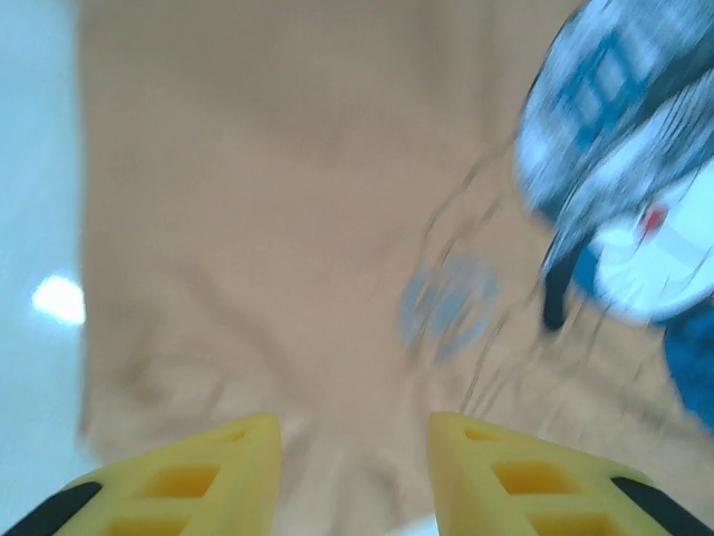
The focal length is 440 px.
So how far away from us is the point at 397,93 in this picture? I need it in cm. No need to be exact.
16 centimeters
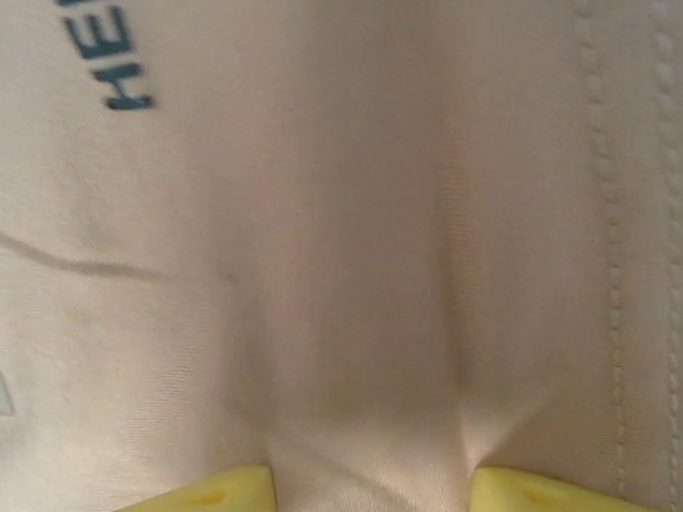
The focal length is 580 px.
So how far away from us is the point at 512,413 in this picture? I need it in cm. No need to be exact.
8 centimeters
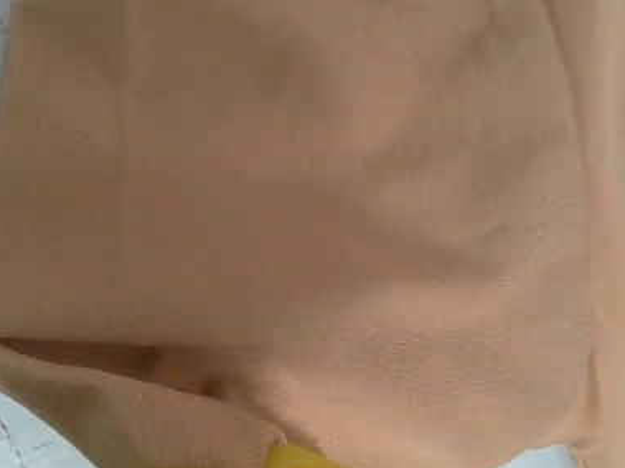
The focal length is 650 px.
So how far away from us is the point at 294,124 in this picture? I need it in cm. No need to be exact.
11 centimeters
